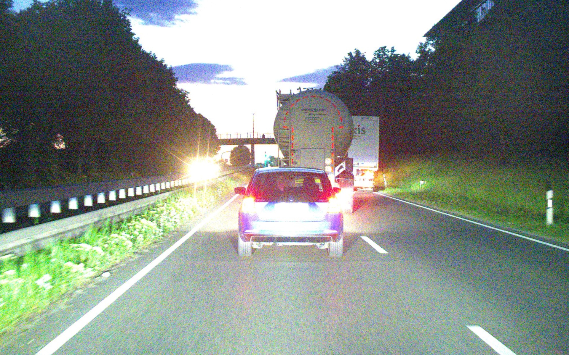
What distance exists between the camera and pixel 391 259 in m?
16.3

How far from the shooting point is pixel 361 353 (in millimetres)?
8226

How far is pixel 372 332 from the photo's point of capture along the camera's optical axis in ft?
30.1

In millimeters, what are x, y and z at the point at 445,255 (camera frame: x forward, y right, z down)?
(17061, 2742, 1365)

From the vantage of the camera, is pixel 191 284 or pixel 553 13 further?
pixel 553 13

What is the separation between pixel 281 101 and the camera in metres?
30.5

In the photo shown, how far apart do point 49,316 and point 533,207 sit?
24.4 meters

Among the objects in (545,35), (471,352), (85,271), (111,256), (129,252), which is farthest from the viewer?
(545,35)

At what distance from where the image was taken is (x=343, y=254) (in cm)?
1545

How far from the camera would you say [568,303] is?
11.4 metres

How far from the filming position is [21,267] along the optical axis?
10.2m

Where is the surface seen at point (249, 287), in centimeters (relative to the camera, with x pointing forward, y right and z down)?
(1234, -41, 137)

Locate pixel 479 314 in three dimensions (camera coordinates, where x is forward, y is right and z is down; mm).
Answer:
(10318, 2000, 1421)

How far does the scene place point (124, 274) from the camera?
44.9 feet

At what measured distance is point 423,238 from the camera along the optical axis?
2092cm

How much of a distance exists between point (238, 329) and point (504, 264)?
7.53 m

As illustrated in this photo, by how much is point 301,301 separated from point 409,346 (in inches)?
108

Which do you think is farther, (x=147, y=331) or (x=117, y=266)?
(x=117, y=266)

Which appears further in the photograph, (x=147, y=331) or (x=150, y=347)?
(x=147, y=331)

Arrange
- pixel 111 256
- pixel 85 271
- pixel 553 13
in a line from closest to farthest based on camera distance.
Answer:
pixel 85 271, pixel 111 256, pixel 553 13

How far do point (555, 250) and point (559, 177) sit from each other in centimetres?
1693

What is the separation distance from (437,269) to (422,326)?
542 centimetres

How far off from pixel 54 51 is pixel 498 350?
61087 mm
